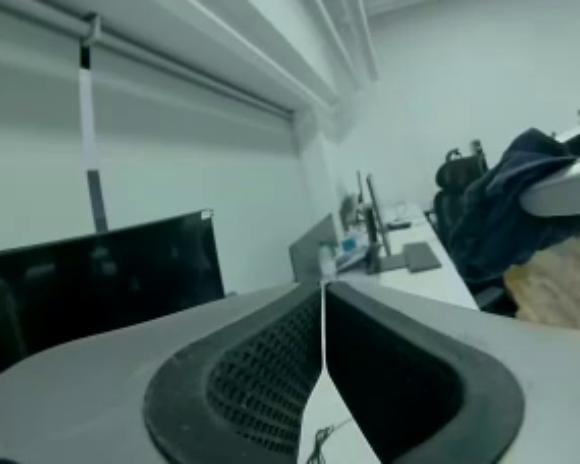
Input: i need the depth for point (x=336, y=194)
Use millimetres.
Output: 2485
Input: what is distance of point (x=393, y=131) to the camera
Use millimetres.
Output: 2961
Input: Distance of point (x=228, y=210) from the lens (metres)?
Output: 1.367
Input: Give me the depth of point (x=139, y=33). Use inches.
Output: 31.9
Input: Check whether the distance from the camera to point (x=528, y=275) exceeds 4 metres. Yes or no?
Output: No.
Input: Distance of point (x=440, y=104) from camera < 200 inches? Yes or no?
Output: Yes.
